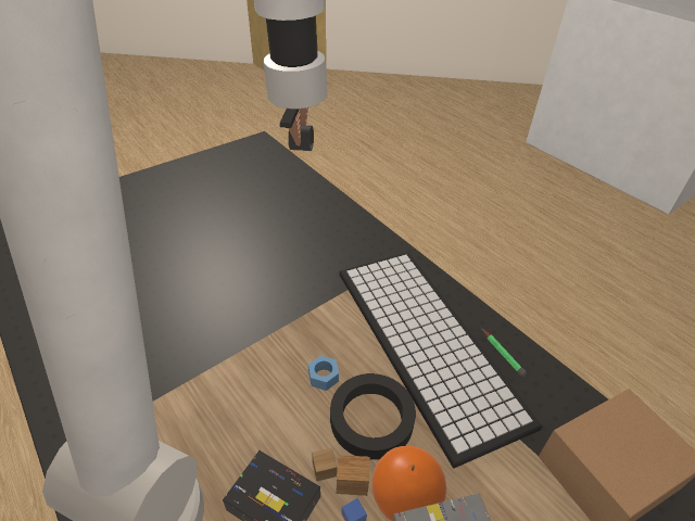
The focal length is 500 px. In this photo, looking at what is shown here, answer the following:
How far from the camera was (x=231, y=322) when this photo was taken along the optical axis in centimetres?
75.8

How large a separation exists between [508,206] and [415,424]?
72.16 inches

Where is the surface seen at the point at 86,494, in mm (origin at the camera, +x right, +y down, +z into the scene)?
(-232, 207, 440)

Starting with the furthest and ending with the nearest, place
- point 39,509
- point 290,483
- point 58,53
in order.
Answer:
point 39,509, point 290,483, point 58,53

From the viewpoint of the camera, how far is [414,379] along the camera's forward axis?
0.668 m

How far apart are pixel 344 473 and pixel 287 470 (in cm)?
6.6

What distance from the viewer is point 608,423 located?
0.572m

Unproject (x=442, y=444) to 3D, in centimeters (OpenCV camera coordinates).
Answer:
(11.6, 22.5, 60.5)

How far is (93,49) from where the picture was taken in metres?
0.277

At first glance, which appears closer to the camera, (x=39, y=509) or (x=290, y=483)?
(x=290, y=483)

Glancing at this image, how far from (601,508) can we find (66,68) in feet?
2.036

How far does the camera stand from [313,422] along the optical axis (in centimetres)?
63.6

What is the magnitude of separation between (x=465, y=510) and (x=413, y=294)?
35.9 cm

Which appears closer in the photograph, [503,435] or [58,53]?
[58,53]

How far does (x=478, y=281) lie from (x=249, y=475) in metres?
1.504

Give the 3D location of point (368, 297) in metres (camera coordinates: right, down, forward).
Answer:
(0.033, 0.059, 0.777)

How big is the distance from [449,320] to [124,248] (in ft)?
1.693

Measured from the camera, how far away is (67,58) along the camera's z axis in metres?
0.260

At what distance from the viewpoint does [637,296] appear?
1.876 m

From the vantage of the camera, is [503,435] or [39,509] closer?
[503,435]

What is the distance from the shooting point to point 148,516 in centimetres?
44.5

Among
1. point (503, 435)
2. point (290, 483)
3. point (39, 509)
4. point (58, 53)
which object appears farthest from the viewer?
point (39, 509)

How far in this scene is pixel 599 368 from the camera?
163.0cm
